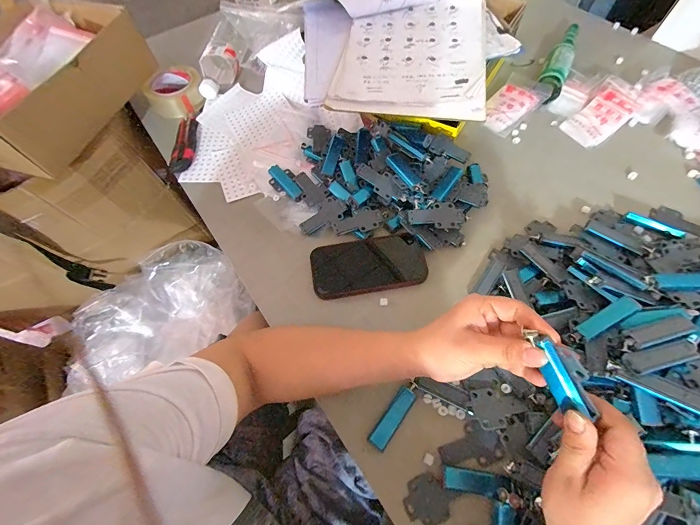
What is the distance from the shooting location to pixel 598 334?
0.366 meters

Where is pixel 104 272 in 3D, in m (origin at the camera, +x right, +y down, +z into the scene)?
(-0.551, 0.023, 0.717)

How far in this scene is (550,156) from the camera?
1.822ft

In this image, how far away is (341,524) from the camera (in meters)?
0.443

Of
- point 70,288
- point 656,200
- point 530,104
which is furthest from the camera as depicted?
point 70,288

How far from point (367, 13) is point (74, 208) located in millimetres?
639

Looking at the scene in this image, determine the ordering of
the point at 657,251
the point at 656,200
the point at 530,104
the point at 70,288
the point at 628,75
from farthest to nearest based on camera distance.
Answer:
the point at 70,288 > the point at 628,75 > the point at 530,104 > the point at 656,200 > the point at 657,251

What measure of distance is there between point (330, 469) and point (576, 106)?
2.545 feet

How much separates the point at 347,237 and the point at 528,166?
342 millimetres

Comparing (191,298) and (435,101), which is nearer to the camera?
(435,101)

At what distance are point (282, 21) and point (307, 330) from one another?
642 mm

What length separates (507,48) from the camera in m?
0.525

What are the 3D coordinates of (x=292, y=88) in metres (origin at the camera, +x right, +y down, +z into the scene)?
(-0.113, -0.339, 0.620)

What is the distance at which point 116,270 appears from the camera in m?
0.775

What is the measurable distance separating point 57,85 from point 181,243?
0.399 meters

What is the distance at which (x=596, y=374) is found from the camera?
34.4cm

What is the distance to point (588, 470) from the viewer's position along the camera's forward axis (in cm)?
24.5

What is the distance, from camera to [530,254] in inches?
17.58

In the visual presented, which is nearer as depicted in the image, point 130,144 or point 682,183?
point 682,183

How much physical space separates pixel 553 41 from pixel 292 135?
627mm

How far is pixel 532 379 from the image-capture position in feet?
0.932

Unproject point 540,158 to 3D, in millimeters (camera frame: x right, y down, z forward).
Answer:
(332, -180, 555)

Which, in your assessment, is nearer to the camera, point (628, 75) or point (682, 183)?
point (682, 183)
